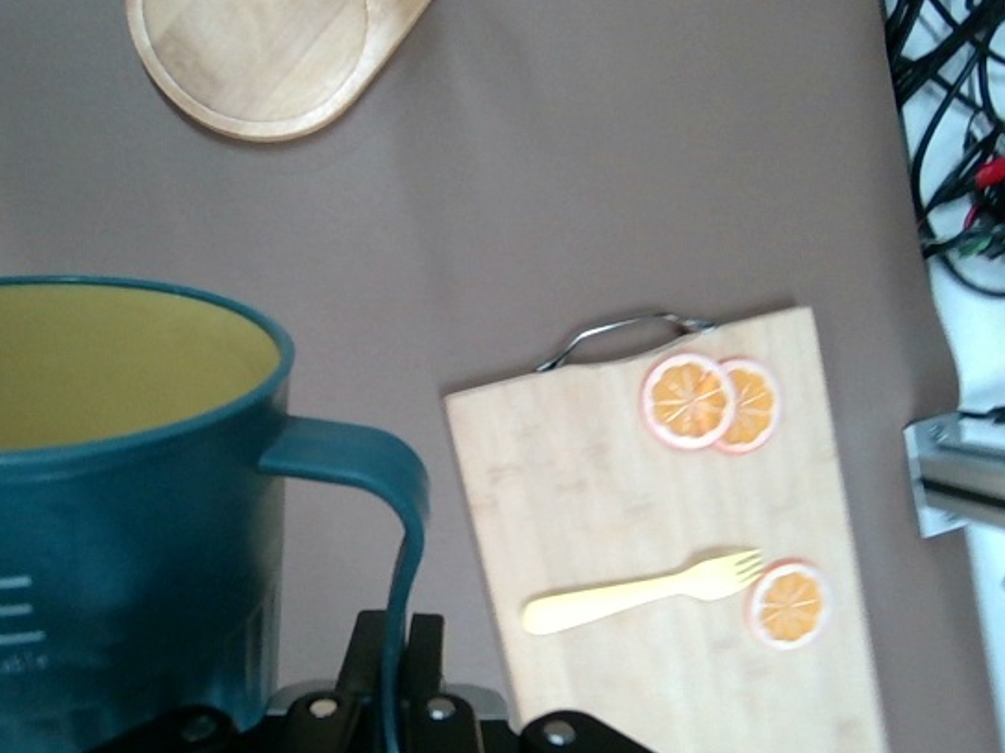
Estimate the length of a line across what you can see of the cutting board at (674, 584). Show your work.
Physical span ≈ 24.2 cm
Edges: (498, 625), (854, 544)
Span in pixels = √((854 - 498)² + (625 - 544)²) = 365 px
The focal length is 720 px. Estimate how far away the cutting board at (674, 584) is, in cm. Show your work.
Depth = focal length × physical span / span in pixels = 720 × 24.2 / 365 = 47.7 cm
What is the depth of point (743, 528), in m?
0.456
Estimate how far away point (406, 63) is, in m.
0.414
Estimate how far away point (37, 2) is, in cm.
38.4
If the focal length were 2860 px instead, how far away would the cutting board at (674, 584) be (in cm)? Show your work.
Depth = focal length × physical span / span in pixels = 2860 × 24.2 / 365 = 189.6 cm
